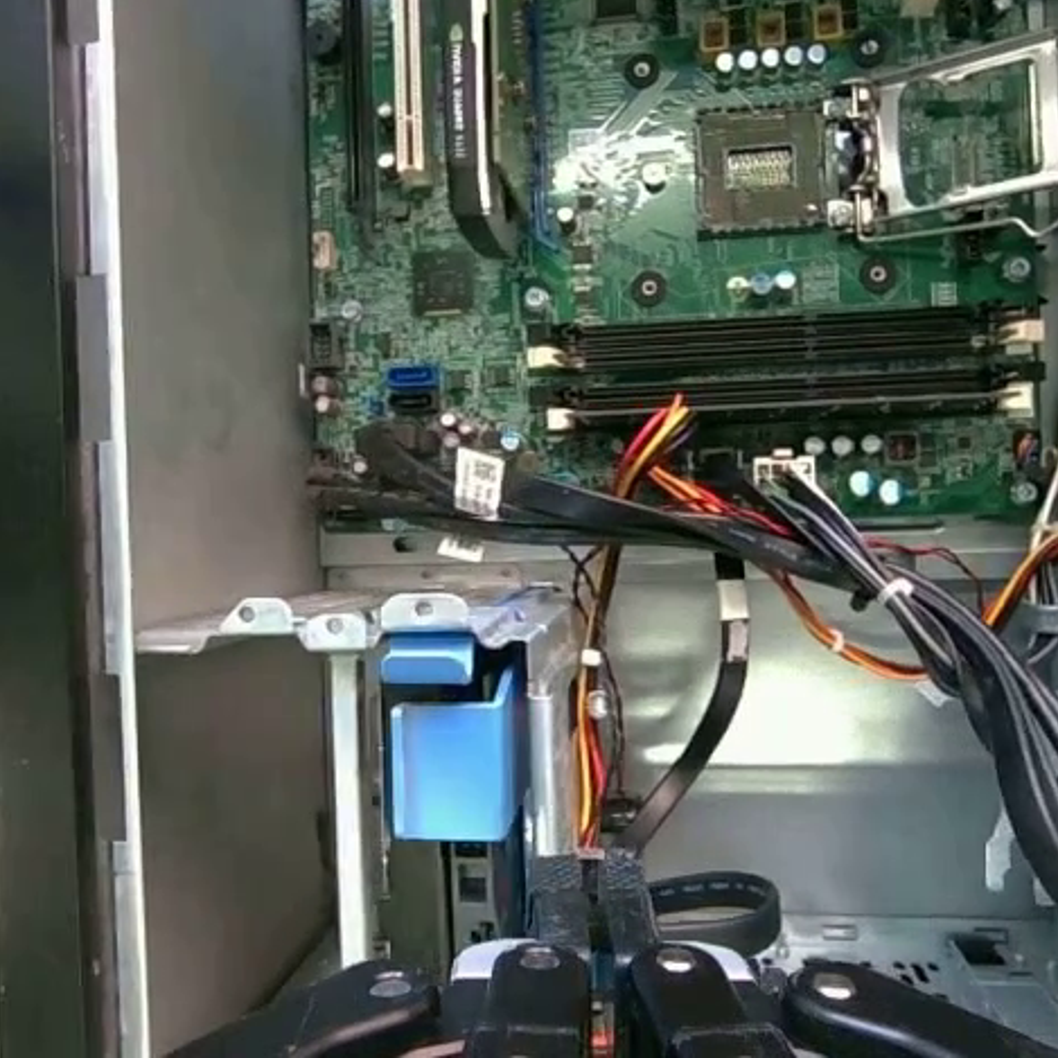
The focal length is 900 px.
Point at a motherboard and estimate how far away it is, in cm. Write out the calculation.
Position in the image: (596, 201)
Edge pixels: (312, 248), (1038, 248)
Apparent size = 1038 - 312 = 726 px
True size ≈ 24.2 cm
Distance = focal length × true size / apparent size = 900 × 24.2 / 726 = 30.0 cm
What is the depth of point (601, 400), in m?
0.29
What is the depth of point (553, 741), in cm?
18.7
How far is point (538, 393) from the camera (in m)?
0.29
